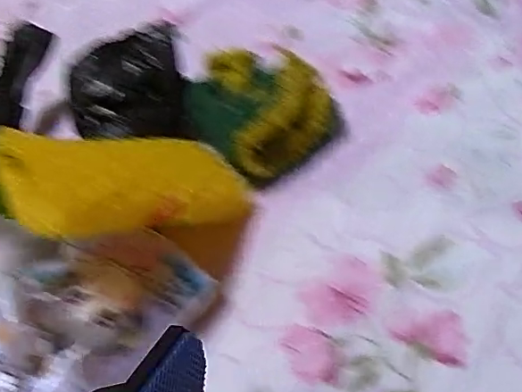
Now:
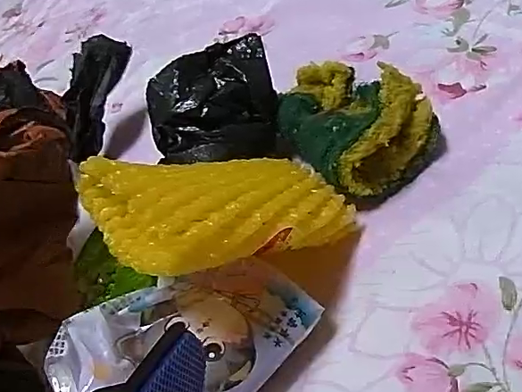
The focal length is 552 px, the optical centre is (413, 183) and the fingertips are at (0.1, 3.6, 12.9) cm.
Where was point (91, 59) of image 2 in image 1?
[18, 46]
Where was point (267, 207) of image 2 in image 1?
[165, 183]
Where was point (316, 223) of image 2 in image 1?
[211, 199]
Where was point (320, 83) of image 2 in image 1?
[225, 68]
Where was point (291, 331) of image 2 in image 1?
[179, 299]
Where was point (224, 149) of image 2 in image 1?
[132, 130]
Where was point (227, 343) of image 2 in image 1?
[122, 311]
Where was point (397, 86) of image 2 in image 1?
[297, 71]
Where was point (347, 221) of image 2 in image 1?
[242, 199]
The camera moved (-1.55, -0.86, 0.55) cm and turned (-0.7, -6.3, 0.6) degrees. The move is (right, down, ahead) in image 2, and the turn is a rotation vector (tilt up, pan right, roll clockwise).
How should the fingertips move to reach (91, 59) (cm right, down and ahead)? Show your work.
Match in image 1: (18, 46)
Lens distortion: too large to triangulate
Depth ≈ 22.0 cm
Right of the camera ≈ -15.0 cm
Down from the camera ≈ -5.7 cm
Offset = (right, down, depth) - fingertips = (-15.0, -5.7, 22.0) - (0.1, 3.6, 12.9) = (-15.1, -9.3, 9.1) cm
Between the fingers? no
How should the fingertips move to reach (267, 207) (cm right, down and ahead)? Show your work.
Match in image 1: (165, 183)
Lens distortion: too large to triangulate
Depth ≈ 14.6 cm
Right of the camera ≈ -4.0 cm
Down from the camera ≈ 0.7 cm
Offset = (right, down, depth) - fingertips = (-4.0, 0.7, 14.6) - (0.1, 3.6, 12.9) = (-4.1, -2.9, 1.7) cm
Between the fingers? no
